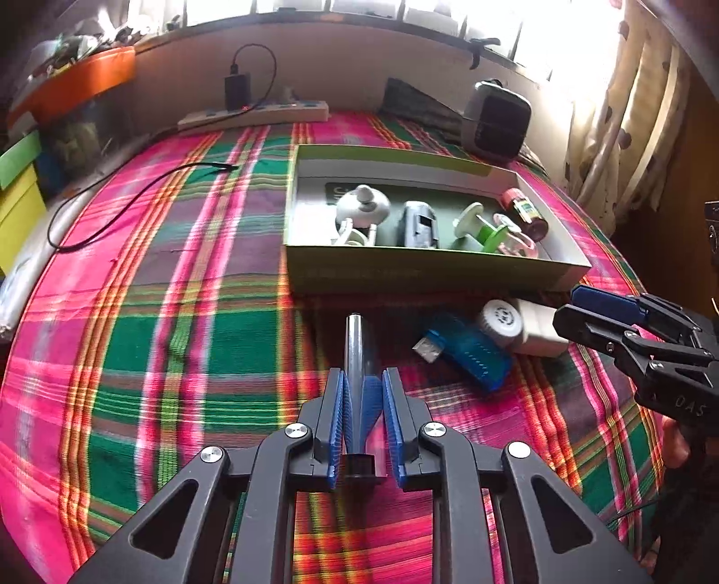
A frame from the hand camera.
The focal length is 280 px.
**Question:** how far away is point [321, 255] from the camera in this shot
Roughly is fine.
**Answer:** 135 mm from the camera.

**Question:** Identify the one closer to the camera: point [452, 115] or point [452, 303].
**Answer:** Point [452, 303] is closest.

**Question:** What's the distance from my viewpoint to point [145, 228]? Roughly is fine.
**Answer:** It's roughly 179 mm from the lens.

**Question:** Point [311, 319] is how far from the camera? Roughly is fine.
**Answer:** Roughly 149 mm.

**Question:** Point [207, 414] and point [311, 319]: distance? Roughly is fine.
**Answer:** They're about 74 mm apart.

